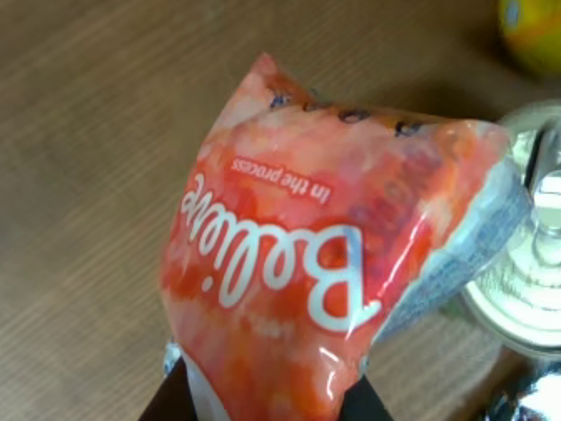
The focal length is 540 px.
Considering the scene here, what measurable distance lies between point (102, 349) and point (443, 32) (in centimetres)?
16.6

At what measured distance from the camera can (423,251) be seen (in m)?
0.070

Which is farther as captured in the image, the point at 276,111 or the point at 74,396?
the point at 74,396

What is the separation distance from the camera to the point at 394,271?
6.8cm

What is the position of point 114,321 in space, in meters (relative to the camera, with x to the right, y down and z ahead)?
(-0.055, 0.037, 0.182)

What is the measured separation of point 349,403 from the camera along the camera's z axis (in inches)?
2.84

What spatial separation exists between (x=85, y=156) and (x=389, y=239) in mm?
139

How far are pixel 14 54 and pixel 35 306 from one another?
3.30 inches

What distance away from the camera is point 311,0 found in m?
0.193

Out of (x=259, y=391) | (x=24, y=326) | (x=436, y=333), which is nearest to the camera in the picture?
(x=259, y=391)

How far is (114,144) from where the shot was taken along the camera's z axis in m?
0.181

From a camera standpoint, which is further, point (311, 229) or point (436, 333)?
point (436, 333)

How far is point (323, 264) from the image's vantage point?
0.226 ft

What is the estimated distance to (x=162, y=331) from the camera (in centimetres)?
18.4

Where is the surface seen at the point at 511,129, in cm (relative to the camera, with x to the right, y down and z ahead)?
(8.6, -3.0, 20.1)

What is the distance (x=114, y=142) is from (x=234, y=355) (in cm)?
12.8

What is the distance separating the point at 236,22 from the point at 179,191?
0.063m

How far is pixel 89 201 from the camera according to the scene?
180 mm

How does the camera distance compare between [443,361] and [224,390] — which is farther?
[443,361]

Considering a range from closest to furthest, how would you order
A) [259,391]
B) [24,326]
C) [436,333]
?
[259,391] → [24,326] → [436,333]

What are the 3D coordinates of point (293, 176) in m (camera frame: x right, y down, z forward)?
(0.002, -0.005, 0.076)

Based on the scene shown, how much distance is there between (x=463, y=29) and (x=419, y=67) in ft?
0.078

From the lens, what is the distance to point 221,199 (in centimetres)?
8.2
